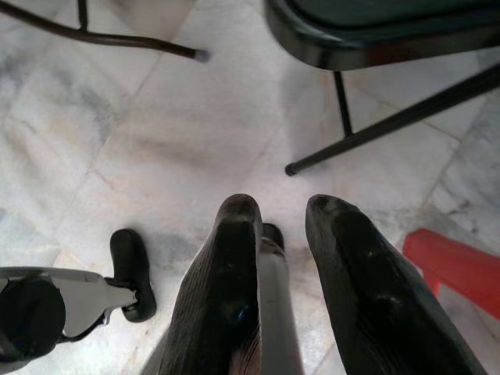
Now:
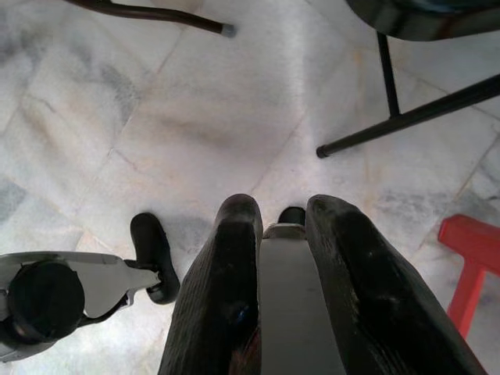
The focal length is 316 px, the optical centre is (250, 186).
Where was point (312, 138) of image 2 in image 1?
[281, 157]
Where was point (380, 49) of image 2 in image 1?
[334, 73]
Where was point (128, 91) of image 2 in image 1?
[107, 112]
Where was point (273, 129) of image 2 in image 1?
[244, 148]
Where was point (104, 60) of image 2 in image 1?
[84, 84]
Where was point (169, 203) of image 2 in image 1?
[144, 221]
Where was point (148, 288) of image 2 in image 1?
[124, 307]
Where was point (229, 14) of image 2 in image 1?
[203, 41]
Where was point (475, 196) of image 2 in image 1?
[436, 211]
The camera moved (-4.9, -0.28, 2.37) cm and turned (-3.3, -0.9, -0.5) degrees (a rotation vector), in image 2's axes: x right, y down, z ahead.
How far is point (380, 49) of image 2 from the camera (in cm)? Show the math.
Same point in image 1: (334, 73)
Lens distortion: small
Corrected for the turn = (334, 73) rotated by (3.3, 0.9, 0.5) degrees = (342, 52)
Shift in x = 342 - 380 = -38 px
Pixels from centre = 342 - 250 = 92 px
Depth = (focal length * move right - pixels from centre * move ahead) / shift = (316 * (-4.9) - 92 * 2.37) / (-38) = (-1548.4 - 218.04) / (-38) = -1766.44 / (-38) = 46.5 cm
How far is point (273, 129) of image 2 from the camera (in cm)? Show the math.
Same point in image 1: (244, 148)
Lens distortion: small
Corrected for the turn = (244, 148) rotated by (3.3, 0.9, 0.5) degrees = (249, 129)
Shift in x = 249 - 273 = -24 px
Pixels from centre = 249 - 250 = -1 px
Depth = (focal length * move right - pixels from centre * move ahead) / shift = (316 * (-4.9) - (-1) * 2.37) / (-24) = (-1548.4 - (-2.37)) / (-24) = -1546.03 / (-24) = 64.4 cm
